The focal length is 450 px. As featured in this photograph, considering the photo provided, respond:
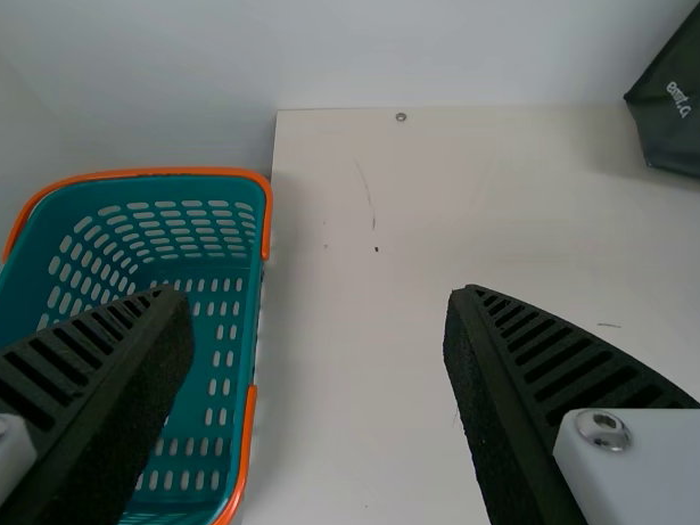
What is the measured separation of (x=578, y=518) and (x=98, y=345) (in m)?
0.09

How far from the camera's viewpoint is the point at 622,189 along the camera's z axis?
0.53 meters

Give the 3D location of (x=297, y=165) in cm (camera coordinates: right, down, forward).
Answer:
(-6.6, -12.1, 55.5)

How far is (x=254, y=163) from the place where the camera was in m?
0.69

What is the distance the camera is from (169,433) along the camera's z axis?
49.1 centimetres

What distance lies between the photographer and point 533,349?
0.09 m

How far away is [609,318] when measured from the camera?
17.94 inches

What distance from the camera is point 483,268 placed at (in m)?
0.48

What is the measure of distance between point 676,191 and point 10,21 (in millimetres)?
794

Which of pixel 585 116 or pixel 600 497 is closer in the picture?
pixel 600 497

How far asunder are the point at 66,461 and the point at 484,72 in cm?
59.6

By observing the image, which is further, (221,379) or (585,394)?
(221,379)

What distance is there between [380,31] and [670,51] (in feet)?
1.12

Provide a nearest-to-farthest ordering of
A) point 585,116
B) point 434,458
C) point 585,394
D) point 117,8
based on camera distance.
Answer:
point 585,394
point 434,458
point 117,8
point 585,116

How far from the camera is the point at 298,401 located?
425mm

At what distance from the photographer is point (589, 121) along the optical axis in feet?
1.90

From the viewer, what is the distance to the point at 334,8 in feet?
1.58

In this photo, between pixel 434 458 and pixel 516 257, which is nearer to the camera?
pixel 434 458

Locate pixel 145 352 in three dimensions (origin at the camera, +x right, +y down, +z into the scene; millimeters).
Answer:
(-42, 18, 91)

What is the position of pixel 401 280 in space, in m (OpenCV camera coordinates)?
(0.055, 0.020, 0.480)

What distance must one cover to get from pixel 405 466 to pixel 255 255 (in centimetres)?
23.7

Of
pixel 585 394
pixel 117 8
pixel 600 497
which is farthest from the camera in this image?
pixel 117 8

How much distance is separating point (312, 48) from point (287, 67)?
4.2 centimetres
